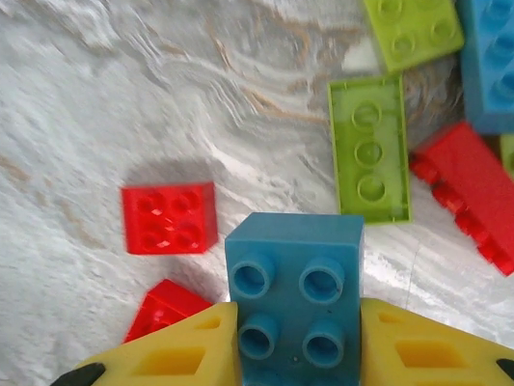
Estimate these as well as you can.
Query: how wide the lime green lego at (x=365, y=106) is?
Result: Approx. 31 millimetres.
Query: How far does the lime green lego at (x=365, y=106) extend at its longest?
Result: Approx. 63 millimetres.
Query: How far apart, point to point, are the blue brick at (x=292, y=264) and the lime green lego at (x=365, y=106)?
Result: Approx. 99 millimetres.
